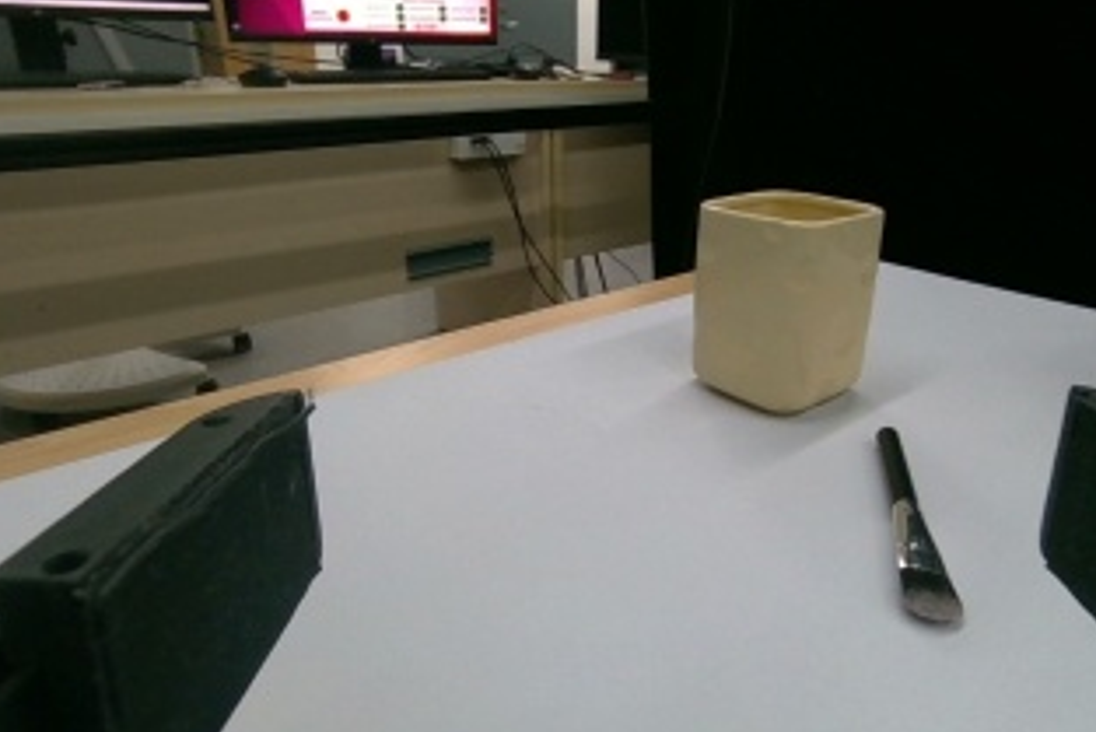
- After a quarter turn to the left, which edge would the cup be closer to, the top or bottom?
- Top.
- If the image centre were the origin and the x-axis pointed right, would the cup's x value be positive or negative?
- Positive.
